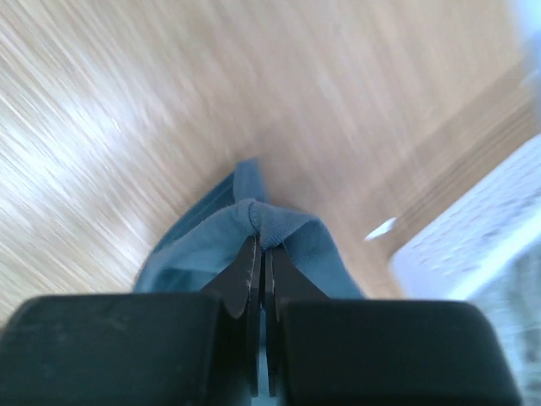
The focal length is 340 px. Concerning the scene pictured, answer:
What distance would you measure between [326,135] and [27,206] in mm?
214

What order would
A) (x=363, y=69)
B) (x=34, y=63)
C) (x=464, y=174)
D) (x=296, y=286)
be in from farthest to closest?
(x=464, y=174) > (x=363, y=69) > (x=34, y=63) > (x=296, y=286)

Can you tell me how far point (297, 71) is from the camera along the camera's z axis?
238mm

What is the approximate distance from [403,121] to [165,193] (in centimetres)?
19.6

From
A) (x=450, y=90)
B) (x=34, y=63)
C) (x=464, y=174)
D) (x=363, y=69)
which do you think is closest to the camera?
(x=34, y=63)

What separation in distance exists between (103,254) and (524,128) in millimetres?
379

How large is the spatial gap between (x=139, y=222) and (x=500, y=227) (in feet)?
1.080

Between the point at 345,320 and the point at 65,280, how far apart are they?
263 mm

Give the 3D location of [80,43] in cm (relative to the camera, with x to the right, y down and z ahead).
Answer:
(-11.3, -9.5, 19.8)

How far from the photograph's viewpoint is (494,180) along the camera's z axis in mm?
313

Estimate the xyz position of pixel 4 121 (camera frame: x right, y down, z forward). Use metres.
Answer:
(-0.160, -0.049, 0.200)

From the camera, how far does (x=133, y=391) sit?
2.9 cm

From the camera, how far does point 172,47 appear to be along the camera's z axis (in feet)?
0.696

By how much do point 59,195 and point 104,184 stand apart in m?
0.029

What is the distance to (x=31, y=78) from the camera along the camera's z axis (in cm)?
19.7

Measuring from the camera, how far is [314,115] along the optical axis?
25.2 cm

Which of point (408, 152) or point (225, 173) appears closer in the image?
point (225, 173)

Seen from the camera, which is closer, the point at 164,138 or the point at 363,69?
the point at 164,138

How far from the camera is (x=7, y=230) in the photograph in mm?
220

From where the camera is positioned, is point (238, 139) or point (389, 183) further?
point (389, 183)

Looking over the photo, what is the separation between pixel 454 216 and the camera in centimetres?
31.2

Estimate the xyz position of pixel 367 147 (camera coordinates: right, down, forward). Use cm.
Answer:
(7.8, -4.5, 27.3)

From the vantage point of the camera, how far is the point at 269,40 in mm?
226
